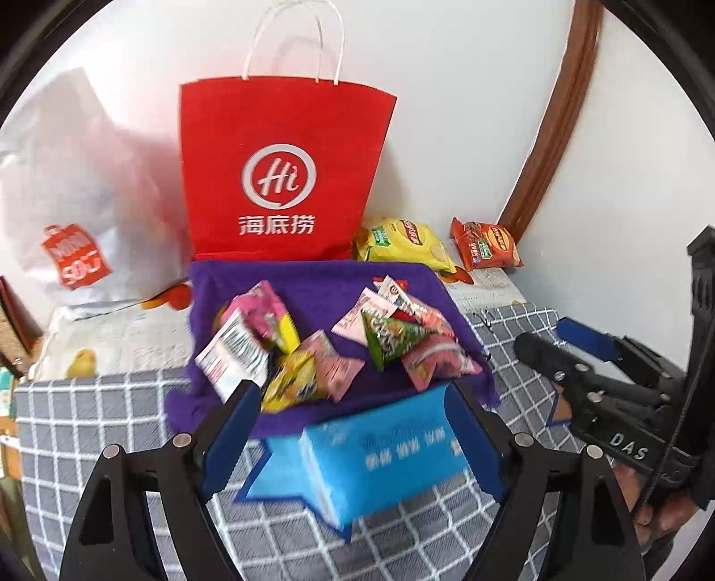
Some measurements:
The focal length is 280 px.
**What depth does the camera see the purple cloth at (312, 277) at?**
375 mm

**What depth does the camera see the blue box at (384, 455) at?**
199 mm

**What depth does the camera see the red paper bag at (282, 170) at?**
272 mm

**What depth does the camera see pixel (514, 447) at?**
66 mm

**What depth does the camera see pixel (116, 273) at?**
237 mm

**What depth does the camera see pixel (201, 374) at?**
232 mm

